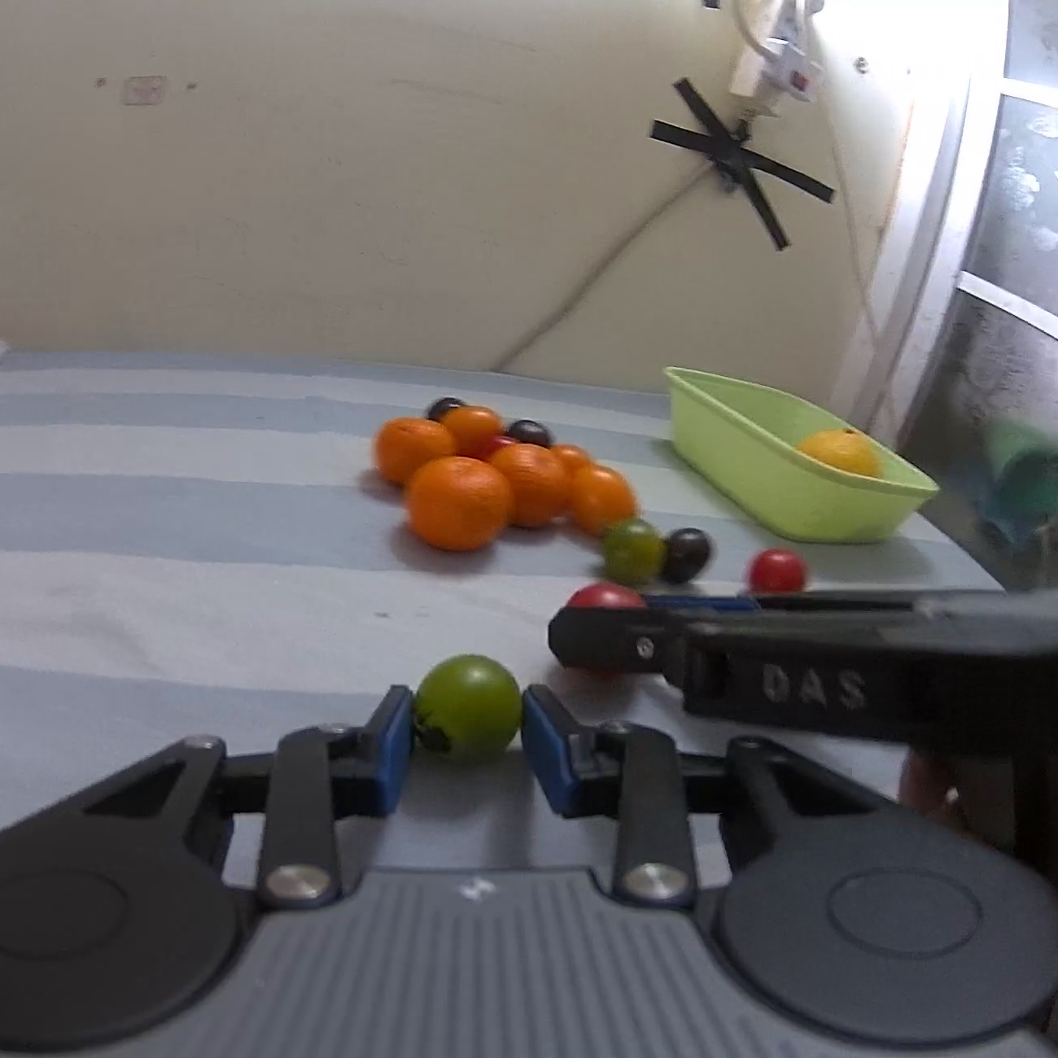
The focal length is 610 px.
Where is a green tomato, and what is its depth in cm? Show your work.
Position in the image: (468, 699)
Endpoints: (467, 655), (467, 760)
Span in pixels = 760 - 655 = 105 px
Actual span ~ 2.6 cm
Depth = focal length * actual span / span in pixels = 610 * 2.6 / 105 = 15.1 cm
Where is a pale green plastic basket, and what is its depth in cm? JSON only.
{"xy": [739, 431], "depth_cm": 32.3}
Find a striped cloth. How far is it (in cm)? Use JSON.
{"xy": [70, 563], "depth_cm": 18.8}
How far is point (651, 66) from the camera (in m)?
0.375
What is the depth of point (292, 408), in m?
0.343
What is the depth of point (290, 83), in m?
0.331
